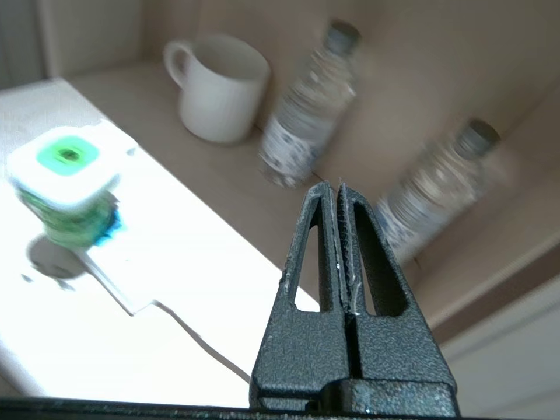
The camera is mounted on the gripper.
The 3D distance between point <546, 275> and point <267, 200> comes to 28.3 cm.
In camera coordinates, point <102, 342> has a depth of 28.3 cm.
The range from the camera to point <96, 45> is 44.4 cm.
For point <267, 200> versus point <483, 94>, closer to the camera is point <483, 94>.
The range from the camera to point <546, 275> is 19.9 cm.
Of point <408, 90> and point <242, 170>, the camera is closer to point <408, 90>.
